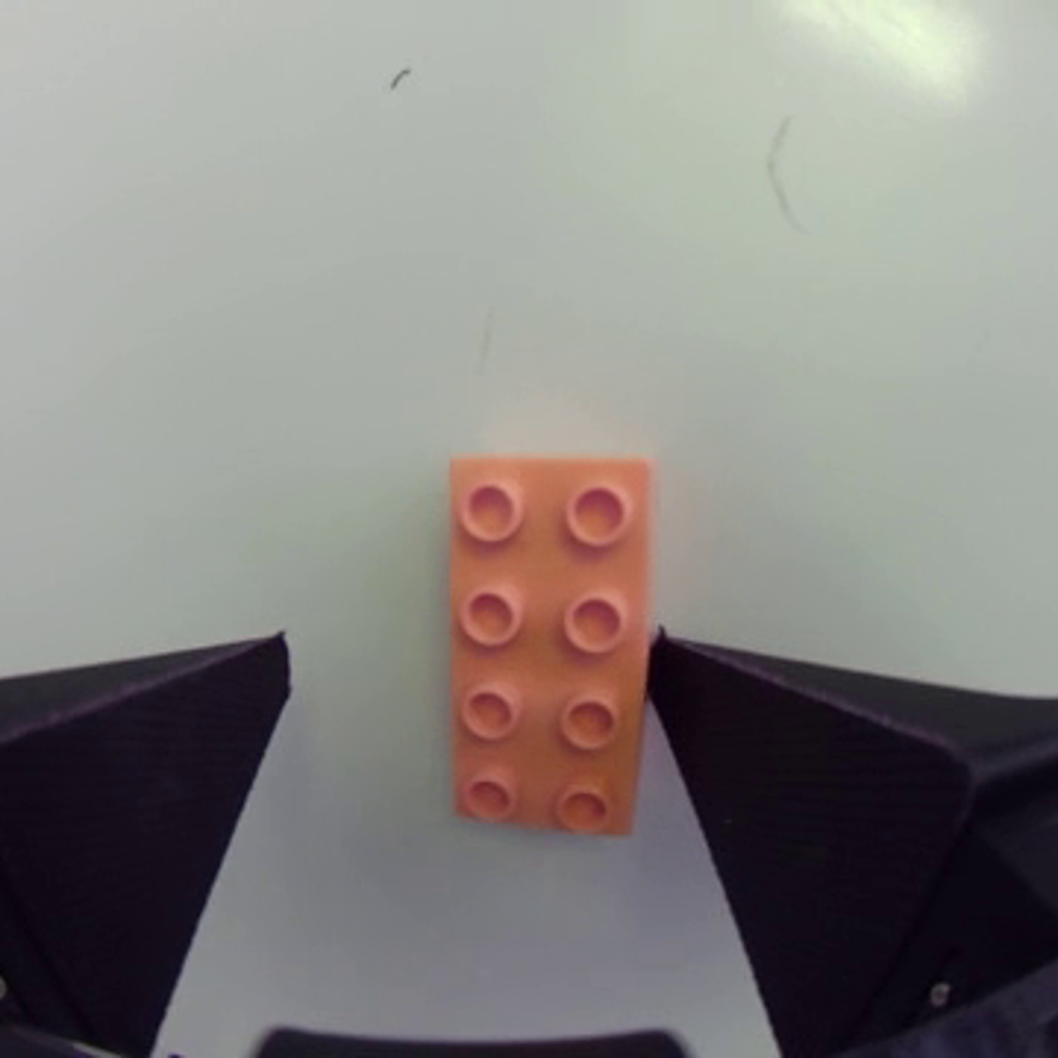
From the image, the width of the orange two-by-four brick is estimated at 0.03 m.
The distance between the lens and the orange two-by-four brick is 0.10 m.
